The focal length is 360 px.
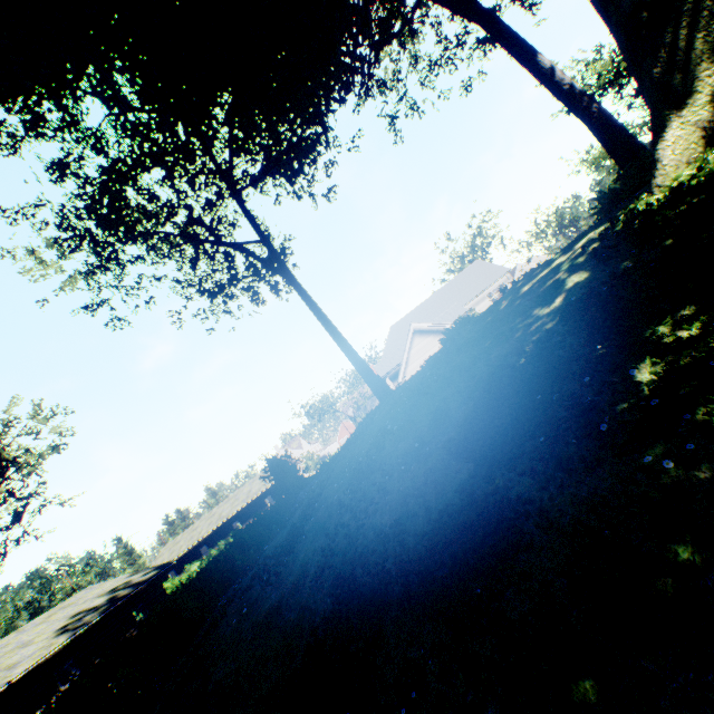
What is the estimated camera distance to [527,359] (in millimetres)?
5828

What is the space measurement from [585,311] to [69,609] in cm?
3053

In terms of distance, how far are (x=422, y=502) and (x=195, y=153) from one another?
17.4 meters

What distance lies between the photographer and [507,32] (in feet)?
40.8

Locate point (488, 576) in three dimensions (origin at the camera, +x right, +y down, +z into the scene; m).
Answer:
(1.29, 2.15, 3.51)

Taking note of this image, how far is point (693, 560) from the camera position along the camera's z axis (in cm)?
241

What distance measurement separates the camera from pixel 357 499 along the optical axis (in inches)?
291

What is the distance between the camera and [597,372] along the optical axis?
14.3ft

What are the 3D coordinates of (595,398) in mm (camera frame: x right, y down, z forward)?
(2742, 482, 4109)

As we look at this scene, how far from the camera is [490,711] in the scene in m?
2.67

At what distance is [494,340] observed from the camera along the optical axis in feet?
24.5

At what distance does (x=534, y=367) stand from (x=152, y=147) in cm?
1817

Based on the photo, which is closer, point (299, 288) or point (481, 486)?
point (481, 486)

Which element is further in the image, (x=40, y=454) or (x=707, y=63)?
(x=40, y=454)

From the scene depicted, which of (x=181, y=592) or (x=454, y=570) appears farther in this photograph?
(x=181, y=592)

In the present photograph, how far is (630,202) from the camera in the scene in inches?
287

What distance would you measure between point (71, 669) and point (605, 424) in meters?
36.6

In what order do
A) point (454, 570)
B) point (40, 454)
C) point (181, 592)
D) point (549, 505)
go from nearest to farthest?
point (549, 505)
point (454, 570)
point (181, 592)
point (40, 454)

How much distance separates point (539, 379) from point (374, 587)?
3.65 meters

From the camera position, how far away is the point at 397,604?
418cm

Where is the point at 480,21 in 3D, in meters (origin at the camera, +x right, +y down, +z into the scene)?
(4.43, -12.05, 12.84)

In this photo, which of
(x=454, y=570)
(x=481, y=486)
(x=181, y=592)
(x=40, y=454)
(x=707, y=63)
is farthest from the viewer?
(x=40, y=454)

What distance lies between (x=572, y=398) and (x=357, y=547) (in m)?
4.07
